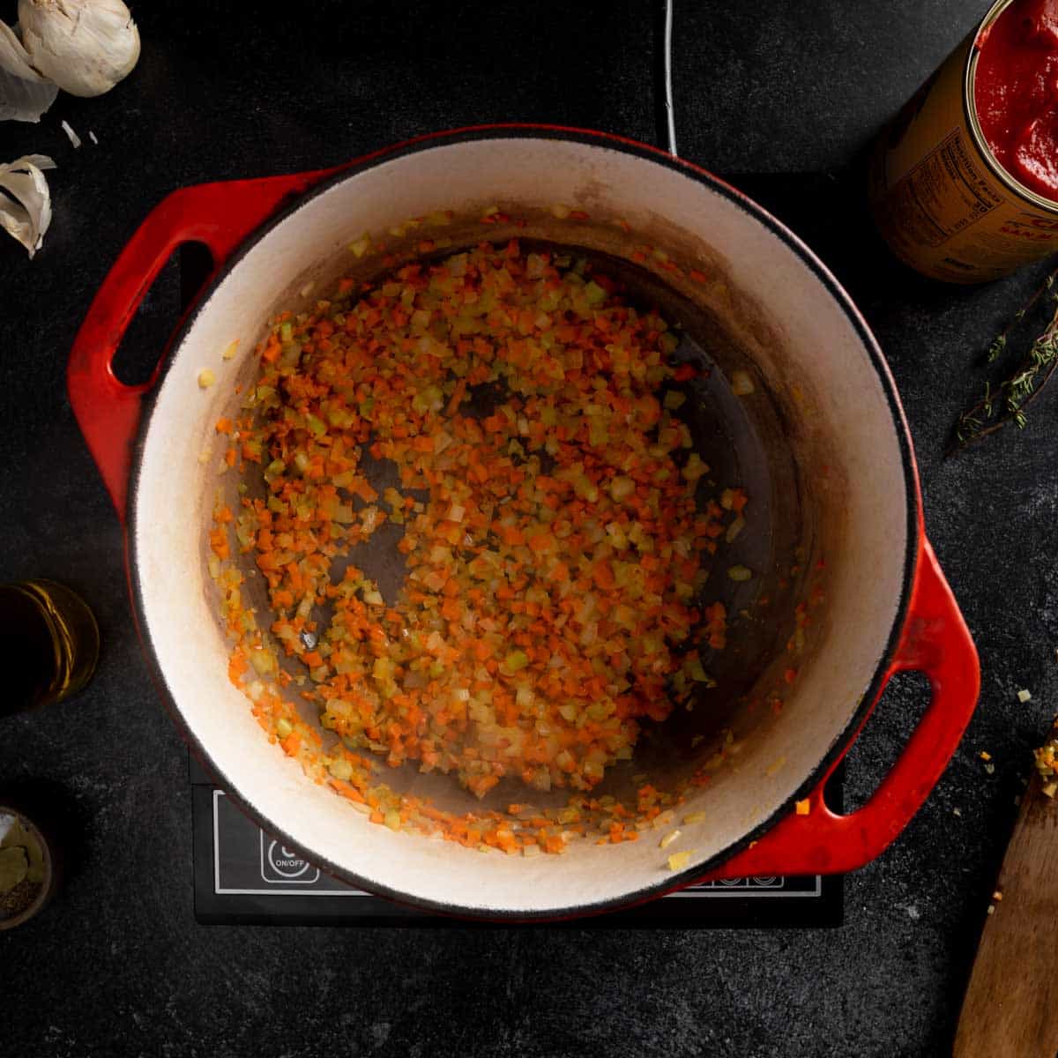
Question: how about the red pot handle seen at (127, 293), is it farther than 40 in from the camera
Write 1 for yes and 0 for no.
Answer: 0

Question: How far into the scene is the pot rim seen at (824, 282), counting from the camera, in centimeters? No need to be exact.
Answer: Approximately 50 cm.

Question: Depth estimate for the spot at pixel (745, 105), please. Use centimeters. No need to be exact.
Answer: Approximately 61 cm.

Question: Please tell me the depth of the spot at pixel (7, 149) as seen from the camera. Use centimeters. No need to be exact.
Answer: Approximately 62 cm.

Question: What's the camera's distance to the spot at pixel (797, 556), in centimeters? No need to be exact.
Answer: Approximately 60 cm.

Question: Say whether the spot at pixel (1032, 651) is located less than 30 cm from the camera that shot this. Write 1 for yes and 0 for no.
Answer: 0

